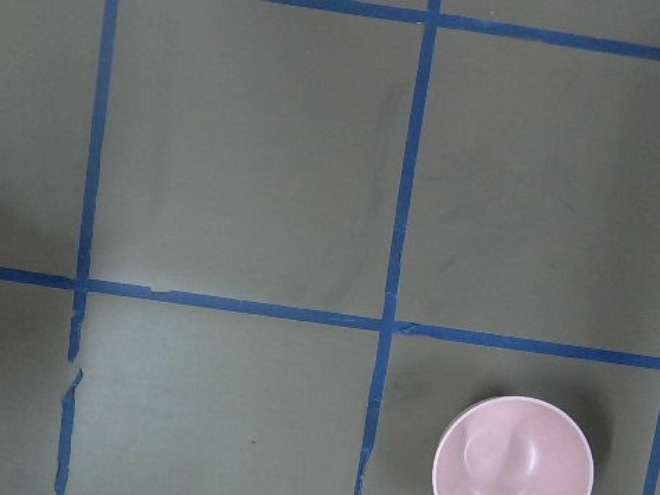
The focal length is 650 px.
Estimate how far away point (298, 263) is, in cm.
51.0
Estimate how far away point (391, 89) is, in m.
0.49
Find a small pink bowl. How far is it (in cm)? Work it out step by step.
Location: (513, 459)
Endpoints: (432, 474), (592, 474)
Apparent size = 592 - 432 = 160 px
True size ≈ 11.8 cm
Depth = focal length · true size / apparent size = 650 · 11.8 / 160 = 47.9 cm
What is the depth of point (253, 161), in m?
0.50
